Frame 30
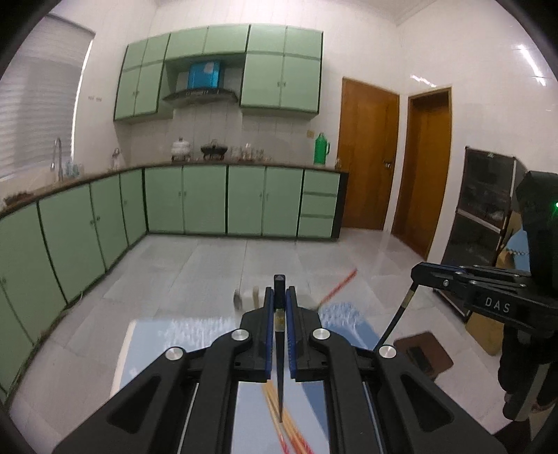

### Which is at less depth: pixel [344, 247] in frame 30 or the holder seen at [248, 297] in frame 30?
the holder seen at [248, 297] in frame 30

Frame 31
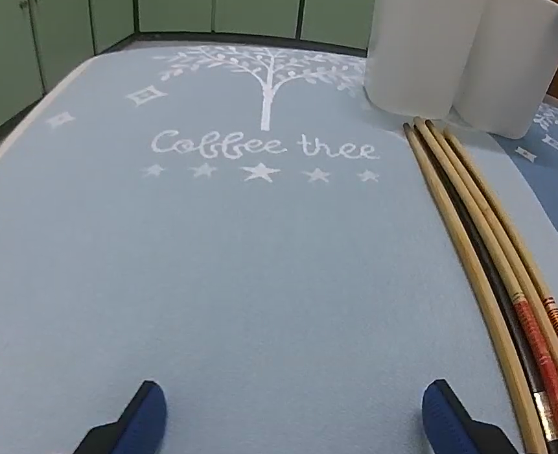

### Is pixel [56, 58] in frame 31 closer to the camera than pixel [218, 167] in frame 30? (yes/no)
yes

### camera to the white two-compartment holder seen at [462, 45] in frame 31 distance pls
24 centimetres

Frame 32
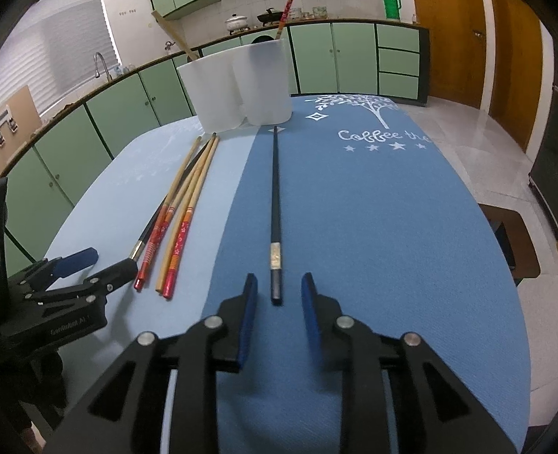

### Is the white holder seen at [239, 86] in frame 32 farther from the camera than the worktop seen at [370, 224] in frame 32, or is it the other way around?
the white holder

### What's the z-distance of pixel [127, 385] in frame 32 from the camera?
4 centimetres

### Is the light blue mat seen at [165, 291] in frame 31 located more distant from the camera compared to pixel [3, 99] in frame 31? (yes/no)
no

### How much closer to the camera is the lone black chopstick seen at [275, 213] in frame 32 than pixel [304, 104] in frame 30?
167 centimetres

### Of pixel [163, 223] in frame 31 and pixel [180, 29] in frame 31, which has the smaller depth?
pixel [163, 223] in frame 31

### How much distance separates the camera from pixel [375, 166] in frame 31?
22 centimetres

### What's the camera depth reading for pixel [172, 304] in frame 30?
119 centimetres

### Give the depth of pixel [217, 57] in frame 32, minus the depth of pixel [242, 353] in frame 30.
15 centimetres

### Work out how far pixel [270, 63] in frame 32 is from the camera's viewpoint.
23 centimetres

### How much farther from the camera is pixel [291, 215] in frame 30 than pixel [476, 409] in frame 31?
207 centimetres

